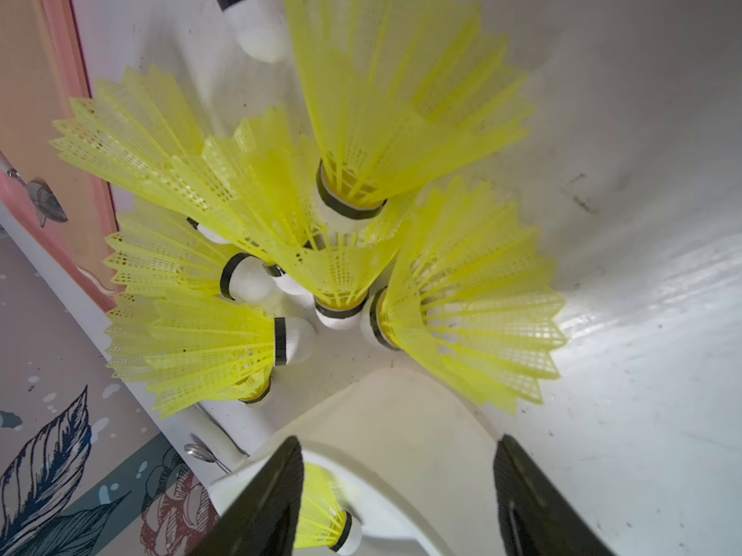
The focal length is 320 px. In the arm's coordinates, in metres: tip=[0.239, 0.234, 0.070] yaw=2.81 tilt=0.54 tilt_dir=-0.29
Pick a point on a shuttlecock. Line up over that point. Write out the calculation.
Shuttlecock: at (467, 307)
Going straight down, the gripper lands at: (465, 335)
Gap right in the picture ≈ 0.003 m
Gap up in the picture ≈ 0.022 m
Picture right, in the arm's axes = (cos(yaw), sin(yaw)) = (cos(2.81), sin(2.81)) = (-0.946, 0.326)
Picture up, in the arm's axes = (-sin(yaw), cos(yaw)) = (-0.326, -0.946)
Move = gap right × picture right + gap up × picture up = 0.003 × (-0.946, 0.326) + 0.022 × (-0.326, -0.946) = (-0.010, -0.020) m
Goal = tip + move = (0.239, 0.234) + (-0.010, -0.020) = (0.229, 0.214) m
Length of the move = √((-0.010)² + (-0.020)²) = 0.022 m
Lined up to begin with (within 0.02 m)? 0.022 ≥ 0.02, so no
